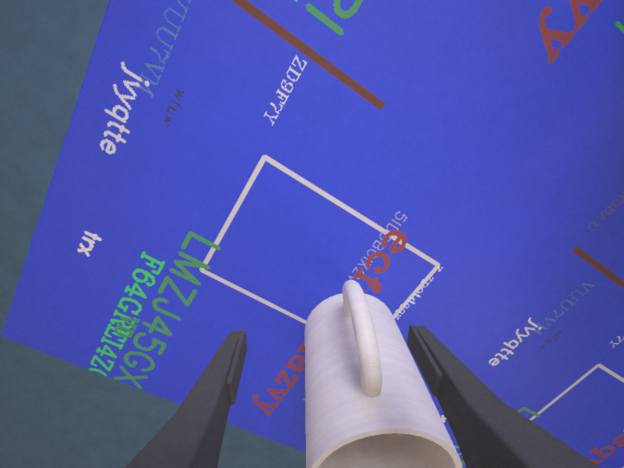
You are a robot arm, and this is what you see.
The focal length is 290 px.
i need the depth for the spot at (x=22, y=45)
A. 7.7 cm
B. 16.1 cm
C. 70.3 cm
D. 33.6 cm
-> C
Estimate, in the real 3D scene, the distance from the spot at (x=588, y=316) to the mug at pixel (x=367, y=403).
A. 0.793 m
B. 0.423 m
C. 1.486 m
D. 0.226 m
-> D
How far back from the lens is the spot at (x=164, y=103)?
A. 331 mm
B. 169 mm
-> B
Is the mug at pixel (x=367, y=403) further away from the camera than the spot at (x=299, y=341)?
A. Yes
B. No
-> B
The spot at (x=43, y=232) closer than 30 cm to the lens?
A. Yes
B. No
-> A
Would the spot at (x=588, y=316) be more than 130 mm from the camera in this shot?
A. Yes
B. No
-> A
